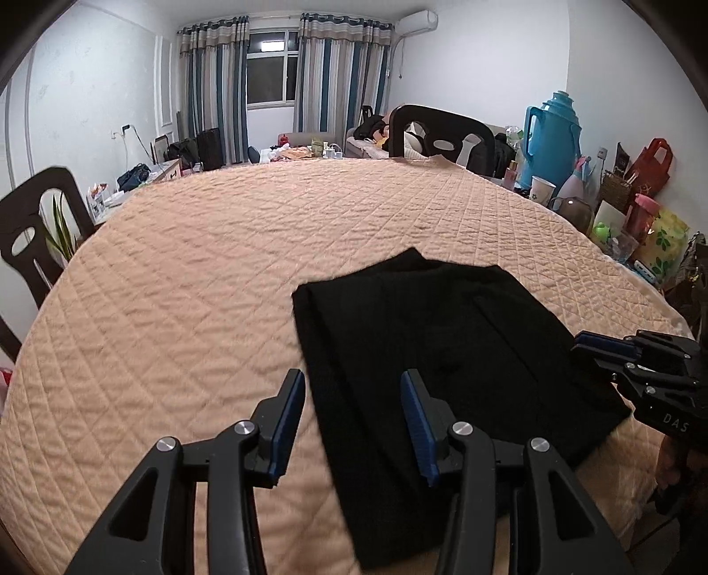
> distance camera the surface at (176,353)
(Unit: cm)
17.0 cm
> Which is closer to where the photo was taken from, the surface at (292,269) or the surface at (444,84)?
the surface at (292,269)
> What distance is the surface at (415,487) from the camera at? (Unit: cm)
10.0 cm
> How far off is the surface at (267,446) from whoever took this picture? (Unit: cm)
7.0 cm
